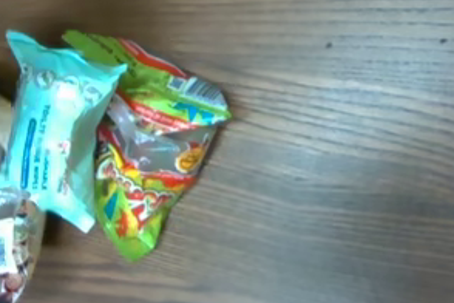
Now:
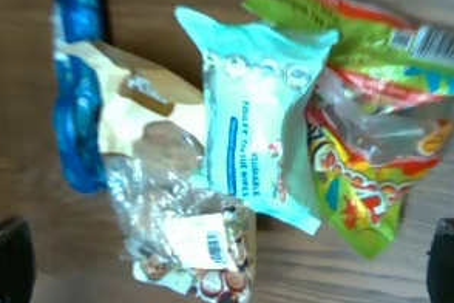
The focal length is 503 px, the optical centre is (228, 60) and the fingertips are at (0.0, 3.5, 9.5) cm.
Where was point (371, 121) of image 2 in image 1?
[143, 138]
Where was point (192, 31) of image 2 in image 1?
[15, 48]
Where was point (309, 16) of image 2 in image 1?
[113, 56]
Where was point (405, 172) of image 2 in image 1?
[165, 184]
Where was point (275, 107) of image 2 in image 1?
[69, 113]
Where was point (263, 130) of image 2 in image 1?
[56, 131]
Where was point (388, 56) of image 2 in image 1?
[165, 94]
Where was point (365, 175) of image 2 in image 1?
[133, 180]
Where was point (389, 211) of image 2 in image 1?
[151, 219]
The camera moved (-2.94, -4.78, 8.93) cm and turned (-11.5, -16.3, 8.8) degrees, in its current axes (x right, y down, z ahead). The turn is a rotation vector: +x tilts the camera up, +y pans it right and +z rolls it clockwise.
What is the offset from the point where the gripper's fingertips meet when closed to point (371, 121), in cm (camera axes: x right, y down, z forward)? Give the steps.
In image 1: (143, 138)
Lens distortion: small
Corrected for the turn = (143, 138) rotated by (11.5, 16.3, -8.8) degrees = (292, 37)
Disparity in y = 37 - 121 = -84 px
Pixels from centre = 37 - 60 = -23 px
Depth = (focal length × move down - pixels from centre × move ahead) / disparity = (503 × (-4.78) - (-23) × 8.93) / (-84) = (-2404.34 - (-205.39)) / (-84) = -2198.95 / (-84) = 26.2 cm
Right of the camera = (x - centre x) × depth / focal length = (371 - 228) × 26.2 / 503 = 7.4 cm
Down from the camera = (y - centre y) × depth / focal length = (121 - 60) × 26.2 / 503 = 3.2 cm
Offset = (right, down, depth) - fingertips = (7.4, 3.2, 26.2) - (0.0, 3.5, 9.5) = (7.4, -0.3, 16.7) cm
Between the fingers? no
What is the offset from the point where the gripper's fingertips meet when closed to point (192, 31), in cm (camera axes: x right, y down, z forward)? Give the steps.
In image 1: (15, 48)
Lens distortion: small
Corrected for the turn = (15, 48) rotated by (11.5, 16.3, -8.8) degrees = (160, -30)
Disparity in y = -30 - 31 = -61 px
Pixels from centre = -30 - 60 = -90 px
Depth = (focal length × move down - pixels from centre × move ahead) / disparity = (503 × (-4.78) - (-90) × 8.93) / (-61) = (-2404.34 - (-803.7)) / (-61) = -1600.64 / (-61) = 26.2 cm
Right of the camera = (x - centre x) × depth / focal length = (192 - 228) × 26.2 / 503 = -1.9 cm
Down from the camera = (y - centre y) × depth / focal length = (31 - 60) × 26.2 / 503 = -1.5 cm
Offset = (right, down, depth) - fingertips = (-1.9, -1.5, 26.2) - (0.0, 3.5, 9.5) = (-1.9, -5.0, 16.7) cm
Between the fingers? no
